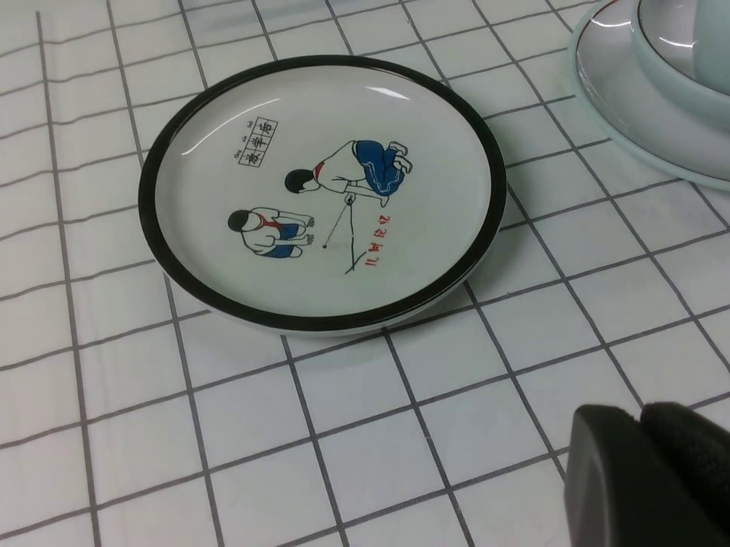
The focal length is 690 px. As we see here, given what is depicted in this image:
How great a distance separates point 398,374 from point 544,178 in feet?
0.487

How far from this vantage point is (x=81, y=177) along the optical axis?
39.3 cm

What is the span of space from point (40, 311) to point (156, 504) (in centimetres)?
12.1

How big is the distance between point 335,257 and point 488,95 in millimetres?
155

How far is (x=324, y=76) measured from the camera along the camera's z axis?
41.3 cm

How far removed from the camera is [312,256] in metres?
0.352

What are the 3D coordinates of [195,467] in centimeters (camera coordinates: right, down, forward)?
(-7.3, 8.4, 29.6)

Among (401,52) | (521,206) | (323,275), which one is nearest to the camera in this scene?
(323,275)

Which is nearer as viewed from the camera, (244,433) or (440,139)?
(244,433)

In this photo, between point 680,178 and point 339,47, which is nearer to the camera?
point 680,178

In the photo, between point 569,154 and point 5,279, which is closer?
point 5,279

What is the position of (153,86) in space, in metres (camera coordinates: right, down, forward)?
(-0.133, -0.117, 0.434)

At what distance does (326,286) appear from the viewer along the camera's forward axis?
1.119 feet

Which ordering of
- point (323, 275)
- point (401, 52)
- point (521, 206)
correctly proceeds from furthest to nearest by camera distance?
point (401, 52) → point (521, 206) → point (323, 275)

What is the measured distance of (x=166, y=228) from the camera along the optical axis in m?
0.348

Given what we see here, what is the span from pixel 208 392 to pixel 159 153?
0.453 ft

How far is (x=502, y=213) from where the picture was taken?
1.130 feet

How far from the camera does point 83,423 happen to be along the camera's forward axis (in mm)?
308

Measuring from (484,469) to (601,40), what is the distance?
11.06 inches

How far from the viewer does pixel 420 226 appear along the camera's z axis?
36.1 centimetres

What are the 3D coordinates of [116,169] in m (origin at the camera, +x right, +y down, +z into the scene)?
(-0.142, -0.060, 0.396)

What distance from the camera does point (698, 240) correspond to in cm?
36.1

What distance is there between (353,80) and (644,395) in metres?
0.239
